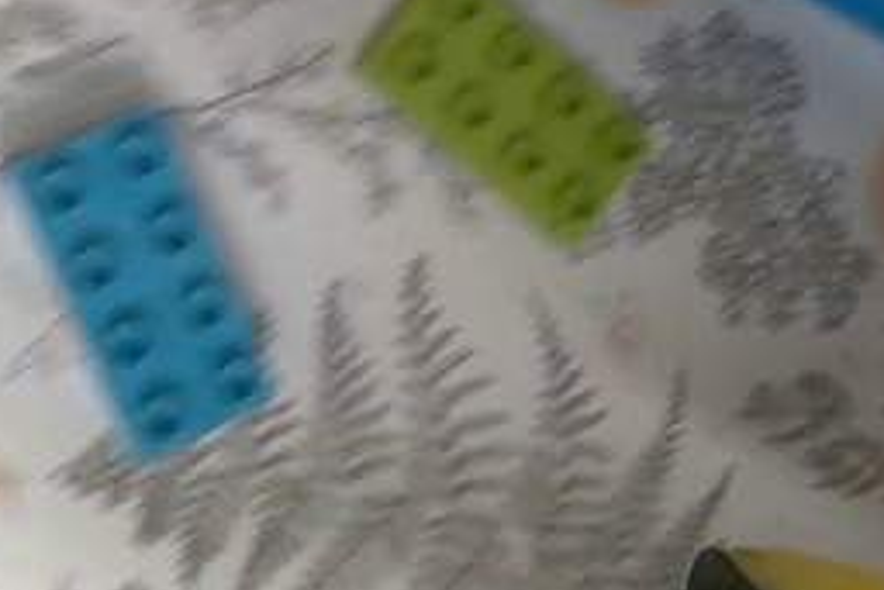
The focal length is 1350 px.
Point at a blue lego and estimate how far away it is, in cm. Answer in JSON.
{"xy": [164, 319], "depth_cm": 26.2}
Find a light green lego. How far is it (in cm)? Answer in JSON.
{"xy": [464, 67], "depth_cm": 28.8}
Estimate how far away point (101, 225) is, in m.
0.26
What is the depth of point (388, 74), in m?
0.29
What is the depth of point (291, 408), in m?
0.29
